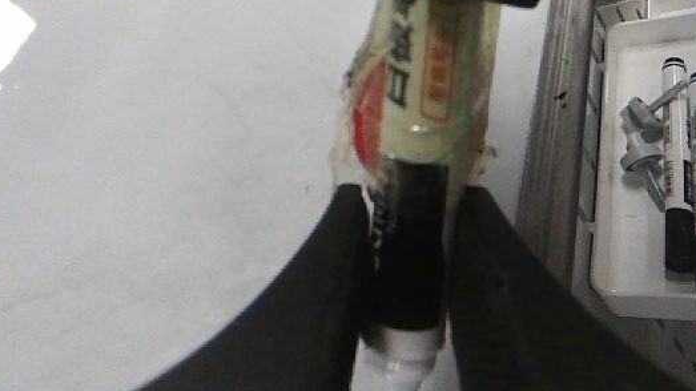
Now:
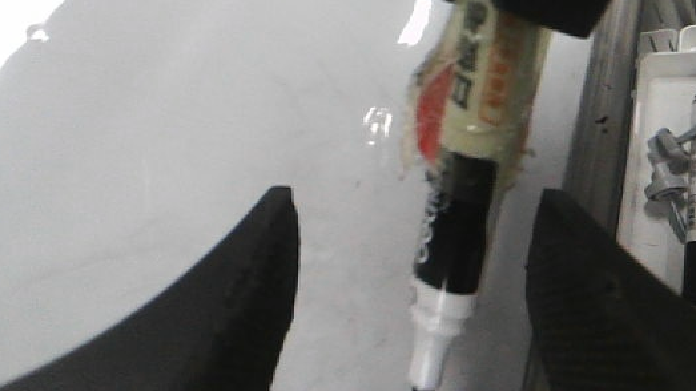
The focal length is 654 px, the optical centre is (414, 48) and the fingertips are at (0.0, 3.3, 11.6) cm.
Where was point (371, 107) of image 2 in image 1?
[320, 106]
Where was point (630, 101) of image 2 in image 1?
[587, 73]
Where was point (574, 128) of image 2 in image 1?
[532, 108]
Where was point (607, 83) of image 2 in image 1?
[564, 57]
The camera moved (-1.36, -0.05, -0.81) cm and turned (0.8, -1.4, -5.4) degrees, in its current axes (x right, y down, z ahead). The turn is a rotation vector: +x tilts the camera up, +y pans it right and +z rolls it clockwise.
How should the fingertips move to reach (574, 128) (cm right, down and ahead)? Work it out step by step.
In image 1: (532, 108)
Lens distortion: small
Corrected for the turn = (532, 108) rotated by (-0.8, 1.4, 5.4) degrees = (542, 129)
Disparity in x = 542 - 574 = -32 px
Pixels from centre = 542 - 414 = 128 px
Depth = (focal length × move right - pixels from centre × move ahead) / disparity = (654 × (-1.36) - 128 × (-0.81)) / (-32) = (-889.44 - (-103.68)) / (-32) = -785.76 / (-32) = 24.6 cm
Right of the camera = (x - centre x) × depth / focal length = (574 - 414) × 24.6 / 654 = 6.0 cm
Down from the camera = (y - centre y) × depth / focal length = (128 - 48) × 24.6 / 654 = 3.0 cm
From the fingertips = (right, down, depth) - fingertips = (6.0, 3.0, 24.6) - (0.0, 3.3, 11.6) = (6.0, -0.3, 13.0) cm
If I closed now, would that point be between the fingertips? no
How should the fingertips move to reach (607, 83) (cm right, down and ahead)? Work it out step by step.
In image 1: (564, 57)
Lens distortion: small
Corrected for the turn = (564, 57) rotated by (-0.8, 1.4, 5.4) degrees = (579, 81)
Disparity in x = 579 - 607 = -28 px
Pixels from centre = 579 - 414 = 165 px
Depth = (focal length × move right - pixels from centre × move ahead) / disparity = (654 × (-1.36) - 165 × (-0.81)) / (-28) = (-889.44 - (-133.65)) / (-28) = -755.79 / (-28) = 27.0 cm
Right of the camera = (x - centre x) × depth / focal length = (607 - 414) × 27.0 / 654 = 8.0 cm
Down from the camera = (y - centre y) × depth / focal length = (83 - 48) × 27.0 / 654 = 1.4 cm
From the fingertips = (right, down, depth) - fingertips = (8.0, 1.4, 27.0) - (0.0, 3.3, 11.6) = (8.0, -1.9, 15.4) cm
If I closed now, would that point be between the fingertips? no
